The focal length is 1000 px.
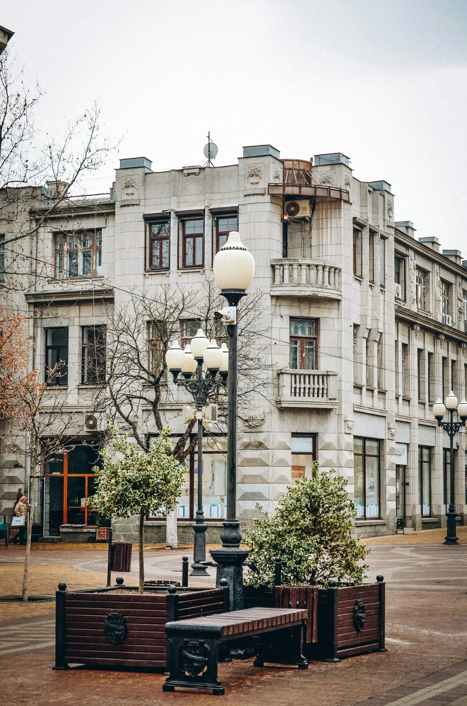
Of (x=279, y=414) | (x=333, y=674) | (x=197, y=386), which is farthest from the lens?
(x=279, y=414)

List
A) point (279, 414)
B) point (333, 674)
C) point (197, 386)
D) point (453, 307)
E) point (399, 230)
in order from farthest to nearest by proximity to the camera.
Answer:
point (453, 307) > point (399, 230) > point (279, 414) > point (197, 386) > point (333, 674)

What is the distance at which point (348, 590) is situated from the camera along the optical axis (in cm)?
1092

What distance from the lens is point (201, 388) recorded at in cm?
2264

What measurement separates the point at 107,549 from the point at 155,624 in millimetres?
22972

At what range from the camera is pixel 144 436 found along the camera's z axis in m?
35.6

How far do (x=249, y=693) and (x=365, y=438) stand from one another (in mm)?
29110

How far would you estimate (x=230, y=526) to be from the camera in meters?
11.2

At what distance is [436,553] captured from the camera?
29562mm

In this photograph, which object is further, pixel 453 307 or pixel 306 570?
pixel 453 307

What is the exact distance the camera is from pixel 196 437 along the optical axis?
29.5 meters

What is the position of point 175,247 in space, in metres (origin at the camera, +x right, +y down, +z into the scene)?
(-2.10, -3.78, 35.78)

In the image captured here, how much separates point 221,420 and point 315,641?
74.8 ft

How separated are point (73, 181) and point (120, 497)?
967 centimetres

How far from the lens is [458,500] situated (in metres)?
50.7

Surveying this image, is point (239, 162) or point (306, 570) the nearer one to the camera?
point (306, 570)

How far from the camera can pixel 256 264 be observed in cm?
3406

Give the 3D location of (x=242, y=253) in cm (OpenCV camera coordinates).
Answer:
(10, -117, 1170)

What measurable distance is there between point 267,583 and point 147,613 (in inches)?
71.9

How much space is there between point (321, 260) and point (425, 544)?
10337 mm

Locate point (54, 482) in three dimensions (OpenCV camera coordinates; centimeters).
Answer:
(-676, 491, 3775)

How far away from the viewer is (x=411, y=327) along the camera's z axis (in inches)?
1741

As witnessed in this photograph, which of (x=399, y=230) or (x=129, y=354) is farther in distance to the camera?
(x=399, y=230)
